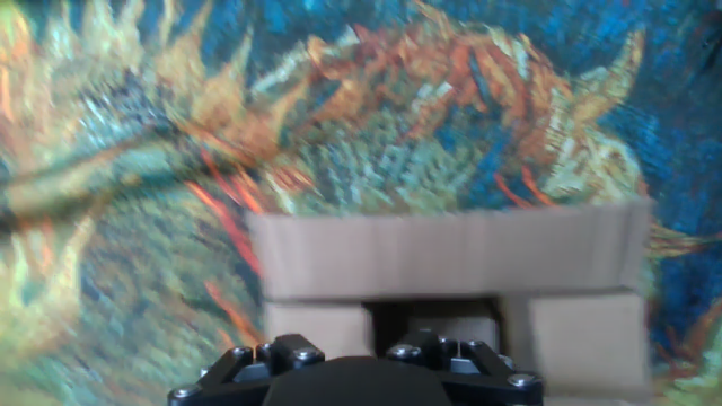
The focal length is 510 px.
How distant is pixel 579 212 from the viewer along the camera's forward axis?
0.236 m

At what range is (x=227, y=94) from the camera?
1.334ft

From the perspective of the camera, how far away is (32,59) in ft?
1.373

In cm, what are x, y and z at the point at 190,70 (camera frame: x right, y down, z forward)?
(-14.0, -8.2, 41.0)

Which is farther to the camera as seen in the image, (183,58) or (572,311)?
(183,58)

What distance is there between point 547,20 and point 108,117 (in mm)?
367

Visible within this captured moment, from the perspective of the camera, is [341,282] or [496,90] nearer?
[341,282]

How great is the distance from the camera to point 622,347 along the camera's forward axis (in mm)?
264

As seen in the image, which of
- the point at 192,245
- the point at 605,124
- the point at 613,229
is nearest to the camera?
the point at 613,229

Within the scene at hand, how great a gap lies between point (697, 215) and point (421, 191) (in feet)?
0.716

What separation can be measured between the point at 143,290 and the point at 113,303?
31 millimetres

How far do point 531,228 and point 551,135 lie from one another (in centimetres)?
17.9

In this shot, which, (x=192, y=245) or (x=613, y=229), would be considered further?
(x=192, y=245)

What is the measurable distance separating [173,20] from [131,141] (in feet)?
0.346

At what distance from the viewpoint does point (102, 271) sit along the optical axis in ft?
1.386

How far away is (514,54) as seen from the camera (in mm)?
393

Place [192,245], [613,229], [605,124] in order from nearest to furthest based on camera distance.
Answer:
[613,229]
[605,124]
[192,245]

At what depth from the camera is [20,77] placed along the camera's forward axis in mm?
420

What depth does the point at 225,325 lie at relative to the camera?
1.364ft

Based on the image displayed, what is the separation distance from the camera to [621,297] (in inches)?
10.29

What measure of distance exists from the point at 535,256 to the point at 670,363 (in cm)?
24.7

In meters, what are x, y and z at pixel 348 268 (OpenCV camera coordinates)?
(-0.006, 0.052, 0.261)

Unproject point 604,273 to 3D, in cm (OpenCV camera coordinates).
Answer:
(12.8, 5.4, 25.4)
